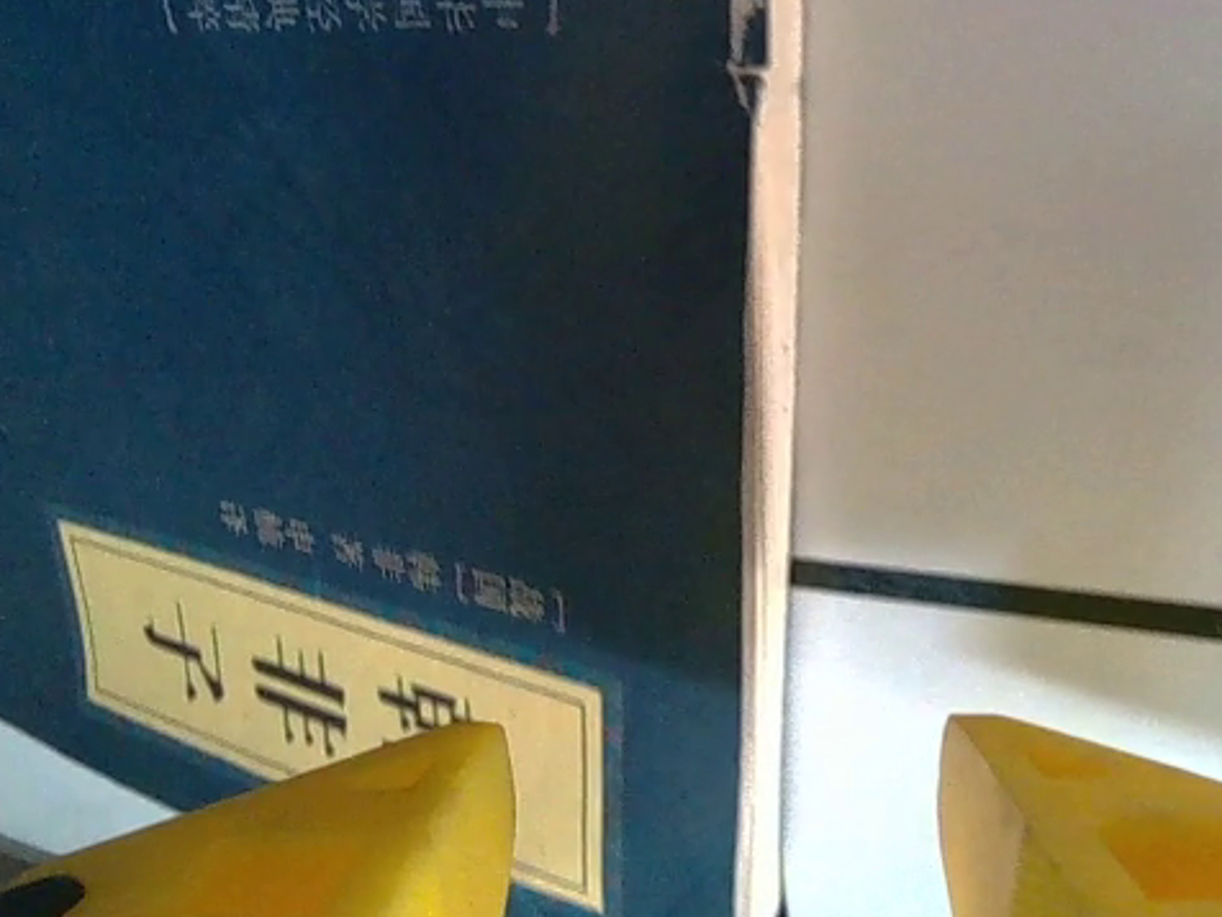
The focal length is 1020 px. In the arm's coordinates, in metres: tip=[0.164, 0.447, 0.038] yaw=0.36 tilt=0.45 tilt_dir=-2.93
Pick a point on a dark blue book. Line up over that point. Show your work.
Dark blue book: pixel (345, 286)
Going straight down, the gripper lands at: (814, 628)
Gap right in the picture ≈ -0.056 m
Gap up in the picture ≈ 0.035 m
Picture right, in the arm's axes = (cos(yaw), sin(yaw)) = (cos(0.36), sin(0.36)) = (0.936, 0.352)
Picture up, in the arm's axes = (-sin(yaw), cos(yaw)) = (-0.352, 0.936)
Move = gap right × picture right + gap up × picture up = -0.056 × (0.936, 0.352) + 0.035 × (-0.352, 0.936) = (-0.065, 0.013) m
New position = tip + move = (0.164, 0.447) + (-0.065, 0.013) = (0.099, 0.460) m
Length of the move = √((-0.065)² + 0.013²) = 0.066 m
Already lined up (within 0.02 m)? 0.066 ≥ 0.02, so no
